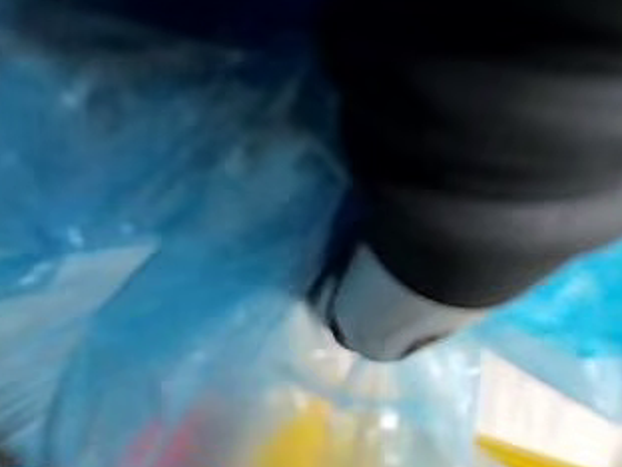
I need the actual distance from the spot at <254, 268> to the spot at <52, 44>, not the on-screen one. (in metres) Tell me briefly. 0.054 meters
For this image, determine the depth of the spot at <52, 44>. (in metres) Tell me briefly. Somewhere near 0.107 meters.
i need the depth for the spot at <254, 268>
(in metres) Tell me briefly. The depth is 0.107 meters.
What distance is there between the spot at <437, 366> and the spot at <615, 128>, in metres? Tell me briefly. roughly 0.077 meters
Measure the spot at <40, 34> to the spot at <383, 344>, straight line. (in metres) Tell me briefly. approx 0.081 meters
What's the depth to the spot at <437, 366>, in metres? Tell me briefly. Roughly 0.130 meters from the viewpoint.
Depth of the spot at <383, 344> from the viewer, in metres? Tell me briefly. It's 0.096 meters away.
